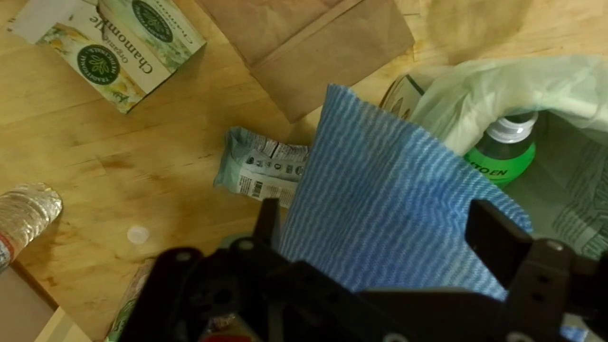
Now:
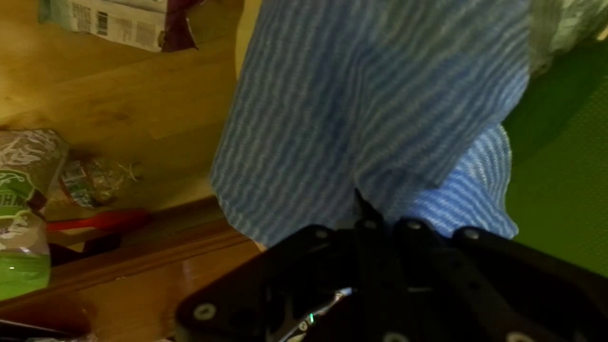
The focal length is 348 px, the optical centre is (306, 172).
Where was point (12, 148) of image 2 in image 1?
hidden
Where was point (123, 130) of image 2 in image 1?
hidden
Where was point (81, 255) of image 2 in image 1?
out of view
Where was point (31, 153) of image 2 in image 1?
hidden
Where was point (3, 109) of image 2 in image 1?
[168, 243]
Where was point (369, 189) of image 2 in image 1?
moved
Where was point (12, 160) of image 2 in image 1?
hidden
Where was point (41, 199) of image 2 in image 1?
hidden
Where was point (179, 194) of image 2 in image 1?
hidden
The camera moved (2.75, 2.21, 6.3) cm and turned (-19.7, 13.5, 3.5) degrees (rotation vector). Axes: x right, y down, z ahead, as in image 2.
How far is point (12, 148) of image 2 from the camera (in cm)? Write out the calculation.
In image 1: hidden, so can't triangulate
Estimated depth ≈ 39.0 cm
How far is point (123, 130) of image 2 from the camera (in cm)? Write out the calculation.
In image 1: hidden, so can't triangulate
Estimated depth ≈ 46.4 cm
